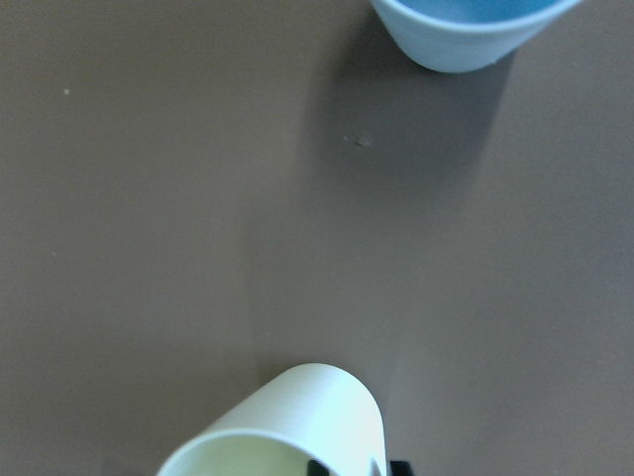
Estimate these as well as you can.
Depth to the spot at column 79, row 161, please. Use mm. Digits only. 226
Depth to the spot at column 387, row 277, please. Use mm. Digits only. 202
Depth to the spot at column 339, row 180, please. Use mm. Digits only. 202
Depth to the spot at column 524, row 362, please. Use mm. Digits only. 194
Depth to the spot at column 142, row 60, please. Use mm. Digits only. 215
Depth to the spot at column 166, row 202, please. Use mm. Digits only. 219
